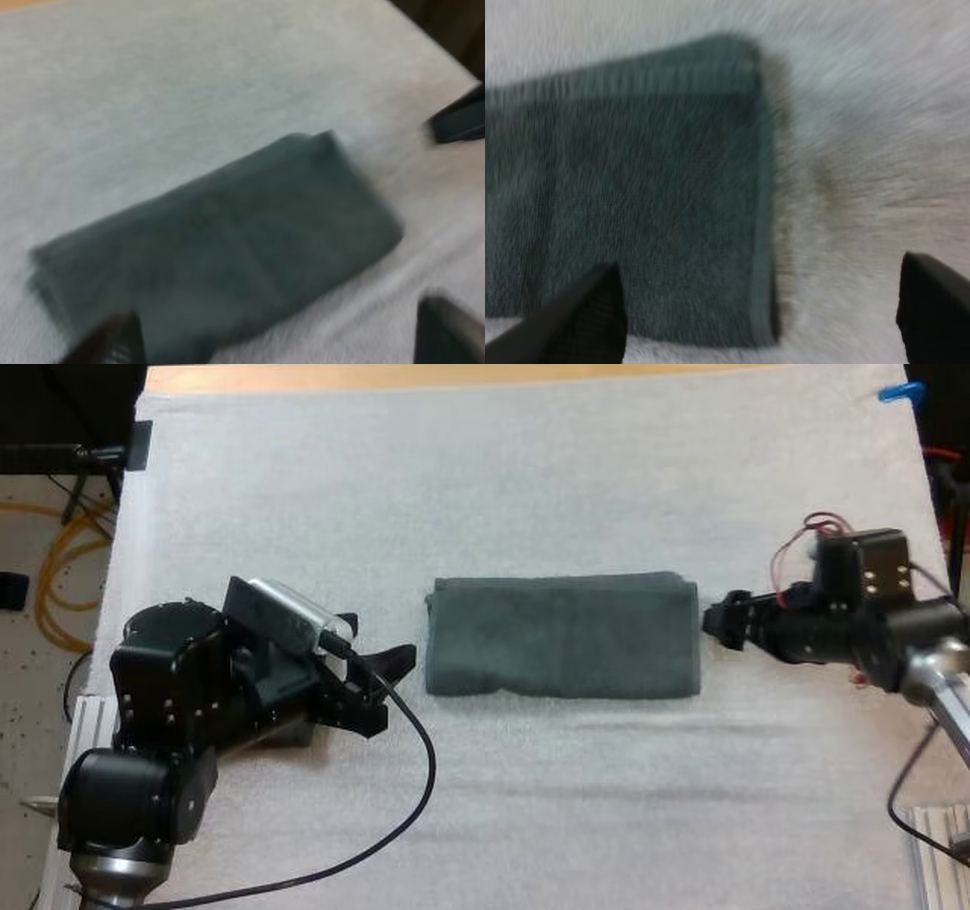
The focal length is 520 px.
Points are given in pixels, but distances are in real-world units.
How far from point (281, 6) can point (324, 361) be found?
16.08 inches

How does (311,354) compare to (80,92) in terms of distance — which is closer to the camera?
(311,354)

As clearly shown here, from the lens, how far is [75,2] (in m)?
0.545

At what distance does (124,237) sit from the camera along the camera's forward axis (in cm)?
40.0

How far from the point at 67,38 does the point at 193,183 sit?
202mm

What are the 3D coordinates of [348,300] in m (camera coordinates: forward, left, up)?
(0.408, -0.083, -0.092)

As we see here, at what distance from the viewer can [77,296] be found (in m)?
0.366

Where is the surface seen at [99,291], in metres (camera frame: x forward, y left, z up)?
(0.371, 0.100, -0.076)

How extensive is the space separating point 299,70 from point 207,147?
0.153 meters

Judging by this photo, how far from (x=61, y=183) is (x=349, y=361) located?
256 millimetres

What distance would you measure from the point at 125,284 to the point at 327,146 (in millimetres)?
230

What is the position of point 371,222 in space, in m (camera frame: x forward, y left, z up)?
(0.456, -0.112, -0.035)

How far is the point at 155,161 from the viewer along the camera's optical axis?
1.467 ft

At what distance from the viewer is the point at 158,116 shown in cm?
47.8

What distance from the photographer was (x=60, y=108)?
461 millimetres

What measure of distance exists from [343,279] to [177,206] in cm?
14.4

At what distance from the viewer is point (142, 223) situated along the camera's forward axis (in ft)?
1.344

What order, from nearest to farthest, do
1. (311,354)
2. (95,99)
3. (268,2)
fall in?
(311,354)
(95,99)
(268,2)

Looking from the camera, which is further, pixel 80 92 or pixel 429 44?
pixel 429 44

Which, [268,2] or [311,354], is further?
[268,2]

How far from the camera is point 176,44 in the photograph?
539mm

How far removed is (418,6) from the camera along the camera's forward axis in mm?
1237

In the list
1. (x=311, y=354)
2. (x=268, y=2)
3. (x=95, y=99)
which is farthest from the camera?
(x=268, y=2)
